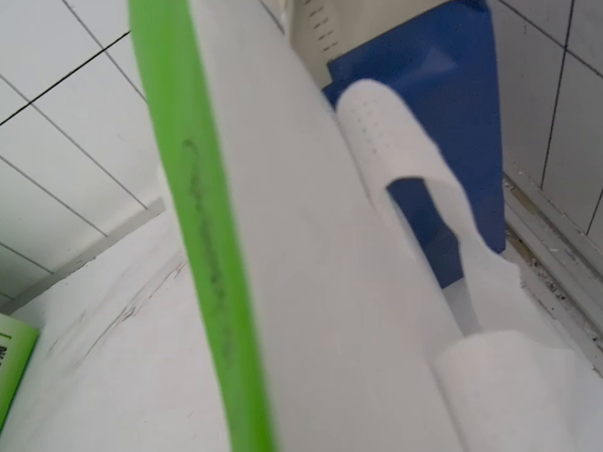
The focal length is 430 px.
Looking through the camera, the spot at (599, 201) is about 29.0 centimetres away.
Out of the spot at (4, 371) and the spot at (590, 301), closest to the camera is the spot at (590, 301).
The distance from the spot at (4, 371) to the spot at (87, 65) is 27.0 centimetres.
Between the spot at (164, 252) and the spot at (594, 70), the distance is 38.3 centimetres.
The depth at the spot at (93, 380) is 39.4 centimetres.
Taking depth into account, the spot at (590, 301) and the spot at (599, 201) are 6.6 centimetres apart.
The distance between the lens and the spot at (164, 252) is 44.6 centimetres.
Of the spot at (594, 70) and the spot at (87, 65), the more remote from the camera is the spot at (87, 65).
